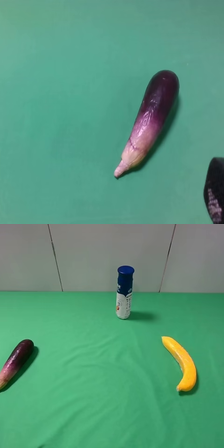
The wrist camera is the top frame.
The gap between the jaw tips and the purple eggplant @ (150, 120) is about 9.8 inches.
